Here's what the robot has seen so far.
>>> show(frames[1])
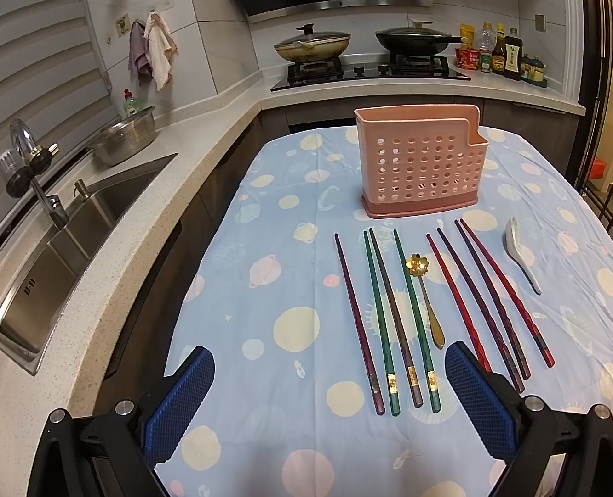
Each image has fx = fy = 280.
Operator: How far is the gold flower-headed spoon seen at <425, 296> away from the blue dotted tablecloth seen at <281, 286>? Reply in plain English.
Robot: A string stretched from the gold flower-headed spoon seen at <425, 296> to the blue dotted tablecloth seen at <281, 286> would measure 16.9 cm.
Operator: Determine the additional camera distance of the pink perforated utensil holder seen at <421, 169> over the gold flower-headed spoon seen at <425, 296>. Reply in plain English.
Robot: Relative to the camera, the pink perforated utensil holder seen at <421, 169> is deeper than the gold flower-headed spoon seen at <425, 296> by 5.2 cm.
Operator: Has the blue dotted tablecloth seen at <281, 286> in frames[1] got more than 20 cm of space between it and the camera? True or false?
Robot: True
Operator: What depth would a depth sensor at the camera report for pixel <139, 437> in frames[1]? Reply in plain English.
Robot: Pixel <139, 437> in frames[1] sits 5.6 cm from the camera.
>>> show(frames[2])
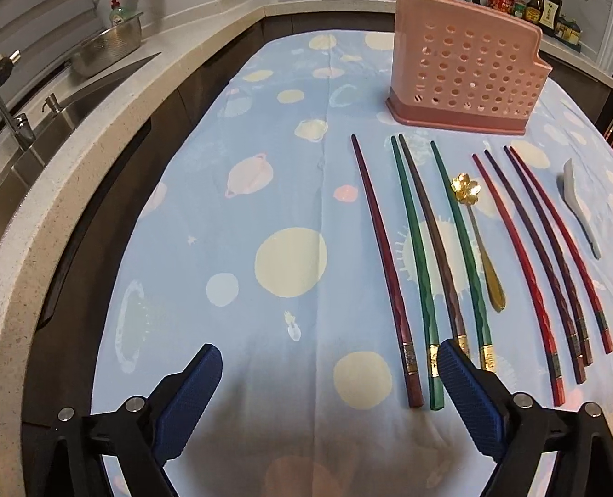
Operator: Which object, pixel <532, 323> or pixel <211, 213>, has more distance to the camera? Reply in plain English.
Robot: In terms of distance to the camera, between pixel <532, 323> and pixel <211, 213> the larger belongs to pixel <211, 213>.
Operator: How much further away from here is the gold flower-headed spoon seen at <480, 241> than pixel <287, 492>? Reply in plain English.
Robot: The extra depth of the gold flower-headed spoon seen at <480, 241> over pixel <287, 492> is 7.3 cm.
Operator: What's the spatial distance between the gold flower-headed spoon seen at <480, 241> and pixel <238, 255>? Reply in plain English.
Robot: Between the gold flower-headed spoon seen at <480, 241> and pixel <238, 255>, the distance is 18.6 cm.
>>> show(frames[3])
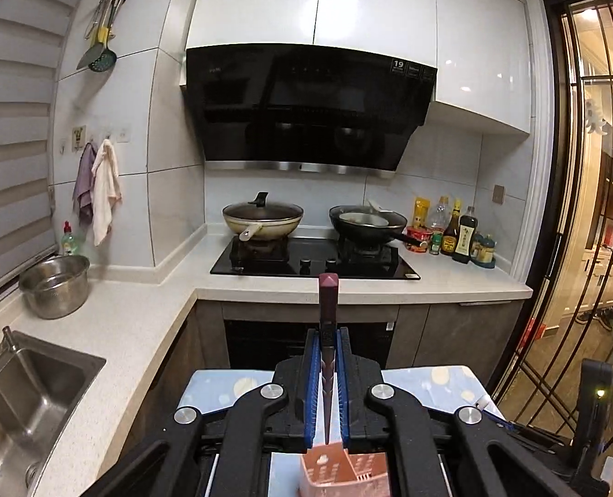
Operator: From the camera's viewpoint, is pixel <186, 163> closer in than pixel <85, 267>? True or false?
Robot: False
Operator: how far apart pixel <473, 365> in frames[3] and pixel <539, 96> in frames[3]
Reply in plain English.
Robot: The vector from pixel <473, 365> in frames[3] to pixel <539, 96> in frames[3] has a length of 126.9 cm.
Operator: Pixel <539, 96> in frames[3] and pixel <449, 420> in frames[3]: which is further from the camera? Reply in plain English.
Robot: In terms of distance to the camera, between pixel <539, 96> in frames[3] and pixel <449, 420> in frames[3] the larger belongs to pixel <539, 96> in frames[3].
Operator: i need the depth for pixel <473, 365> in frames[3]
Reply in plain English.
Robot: Relative to the camera, pixel <473, 365> in frames[3] sits at a depth of 105.1 cm.
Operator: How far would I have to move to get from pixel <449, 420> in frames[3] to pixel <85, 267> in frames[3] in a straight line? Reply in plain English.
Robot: Straight-line distance, pixel <449, 420> in frames[3] to pixel <85, 267> in frames[3]: 93.1 cm.
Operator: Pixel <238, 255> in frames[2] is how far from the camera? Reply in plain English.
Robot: Along the camera's viewing axis, pixel <238, 255> in frames[2] is 20.3 cm out.
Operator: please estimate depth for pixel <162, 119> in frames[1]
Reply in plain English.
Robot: Measured from the camera, pixel <162, 119> in frames[1] is 92.7 cm away.
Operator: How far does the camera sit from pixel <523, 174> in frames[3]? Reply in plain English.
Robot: Relative to the camera, pixel <523, 174> in frames[3] sits at a depth of 97.9 cm.
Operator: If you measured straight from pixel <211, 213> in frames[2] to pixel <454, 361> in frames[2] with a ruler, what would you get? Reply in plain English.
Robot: Between pixel <211, 213> in frames[2] and pixel <454, 361> in frames[2], the distance is 20.6 cm.
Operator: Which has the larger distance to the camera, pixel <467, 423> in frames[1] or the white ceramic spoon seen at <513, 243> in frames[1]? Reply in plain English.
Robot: Between pixel <467, 423> in frames[1] and the white ceramic spoon seen at <513, 243> in frames[1], the object deeper in the scene is the white ceramic spoon seen at <513, 243> in frames[1].
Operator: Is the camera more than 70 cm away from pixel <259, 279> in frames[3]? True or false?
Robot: True
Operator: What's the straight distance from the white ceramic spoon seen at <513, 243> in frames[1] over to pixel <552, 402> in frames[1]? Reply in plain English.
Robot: The 3D distance between the white ceramic spoon seen at <513, 243> in frames[1] and pixel <552, 402> in frames[1] comes to 21.6 cm.
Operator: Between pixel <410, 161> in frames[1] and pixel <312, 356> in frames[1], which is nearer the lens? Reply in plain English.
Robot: Between pixel <312, 356> in frames[1] and pixel <410, 161> in frames[1], the one more in the foreground is pixel <312, 356> in frames[1].
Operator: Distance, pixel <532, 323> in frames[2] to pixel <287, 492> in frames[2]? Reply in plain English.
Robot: The actual distance between pixel <532, 323> in frames[2] and pixel <287, 492> in frames[2] is close to 19.7 cm.
